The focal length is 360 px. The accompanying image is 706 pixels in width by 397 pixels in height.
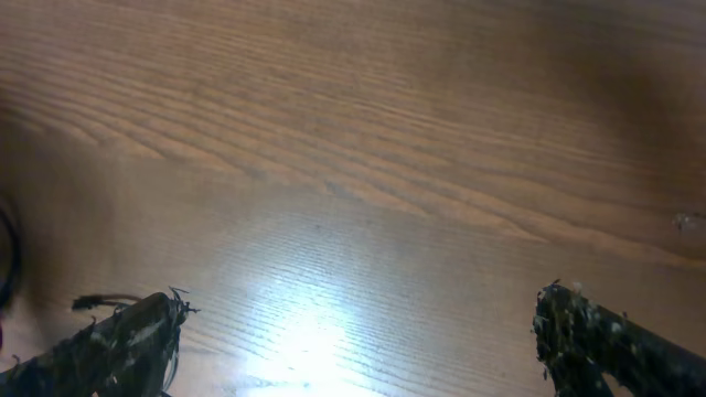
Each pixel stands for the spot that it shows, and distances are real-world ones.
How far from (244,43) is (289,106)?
0.249 ft

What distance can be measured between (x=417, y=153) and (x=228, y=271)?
21.6 centimetres

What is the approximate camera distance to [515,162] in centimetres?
32.2

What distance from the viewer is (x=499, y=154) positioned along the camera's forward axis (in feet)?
1.060

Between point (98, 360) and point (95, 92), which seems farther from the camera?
point (95, 92)

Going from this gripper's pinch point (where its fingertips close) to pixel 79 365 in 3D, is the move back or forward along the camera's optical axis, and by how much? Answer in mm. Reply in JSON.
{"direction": "back", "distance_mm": 33}

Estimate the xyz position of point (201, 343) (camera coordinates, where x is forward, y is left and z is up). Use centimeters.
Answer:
(36.1, 15.0, -14.9)

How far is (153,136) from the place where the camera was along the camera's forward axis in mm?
357

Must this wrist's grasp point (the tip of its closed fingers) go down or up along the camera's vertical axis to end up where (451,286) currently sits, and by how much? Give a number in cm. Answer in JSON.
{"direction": "down", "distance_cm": 4.8}

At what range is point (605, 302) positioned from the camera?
0.318 meters

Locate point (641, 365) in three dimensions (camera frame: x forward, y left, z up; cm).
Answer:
(6.2, -5.1, -3.0)

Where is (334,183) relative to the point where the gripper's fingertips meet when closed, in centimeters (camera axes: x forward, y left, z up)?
(24.5, 1.4, 4.7)

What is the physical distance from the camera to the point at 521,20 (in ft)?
1.039

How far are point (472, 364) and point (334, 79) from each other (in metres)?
0.296

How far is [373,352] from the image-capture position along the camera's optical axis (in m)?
0.342

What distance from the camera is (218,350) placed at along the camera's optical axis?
359mm

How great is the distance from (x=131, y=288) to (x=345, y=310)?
8.75 inches

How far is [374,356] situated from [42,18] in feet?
1.570

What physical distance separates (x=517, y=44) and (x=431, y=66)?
0.255 ft

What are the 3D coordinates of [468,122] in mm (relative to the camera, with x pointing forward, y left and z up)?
(325, -107, 67)

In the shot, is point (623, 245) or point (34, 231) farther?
point (34, 231)

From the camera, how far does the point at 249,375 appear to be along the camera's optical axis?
35.7 centimetres

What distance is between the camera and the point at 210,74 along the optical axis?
0.349 m

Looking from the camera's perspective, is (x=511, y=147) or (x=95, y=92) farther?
(x=95, y=92)

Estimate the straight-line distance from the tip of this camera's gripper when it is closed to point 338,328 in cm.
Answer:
26.7

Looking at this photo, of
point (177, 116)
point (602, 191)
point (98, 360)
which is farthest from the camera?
point (177, 116)

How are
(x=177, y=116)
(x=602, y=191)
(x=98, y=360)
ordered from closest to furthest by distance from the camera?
(x=98, y=360) → (x=602, y=191) → (x=177, y=116)
